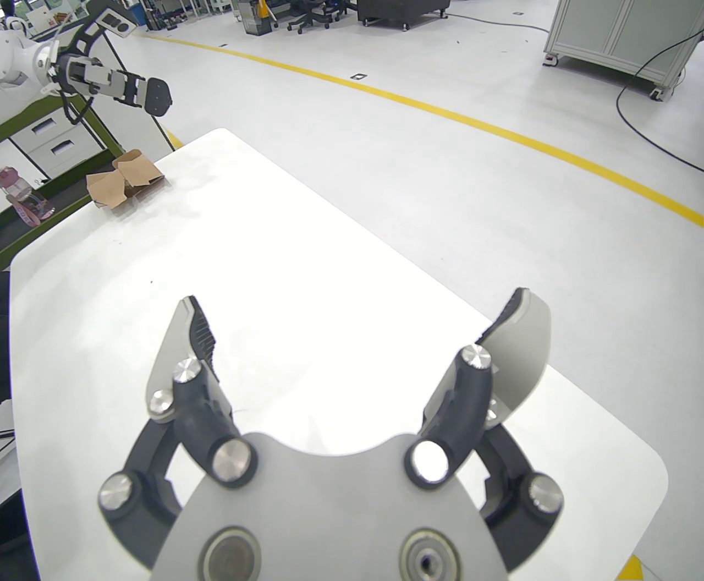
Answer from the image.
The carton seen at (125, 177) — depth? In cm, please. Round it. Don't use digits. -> Fifty-four centimetres.
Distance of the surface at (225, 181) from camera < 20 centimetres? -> No.
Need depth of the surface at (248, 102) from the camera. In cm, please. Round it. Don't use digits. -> One hundred ninety-four centimetres.
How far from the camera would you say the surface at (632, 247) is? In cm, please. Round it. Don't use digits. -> One hundred five centimetres.
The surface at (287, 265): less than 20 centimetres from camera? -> No.
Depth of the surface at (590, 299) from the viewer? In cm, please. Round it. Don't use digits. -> Ninety-five centimetres.
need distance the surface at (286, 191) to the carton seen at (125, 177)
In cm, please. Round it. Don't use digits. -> Thirty-seven centimetres.
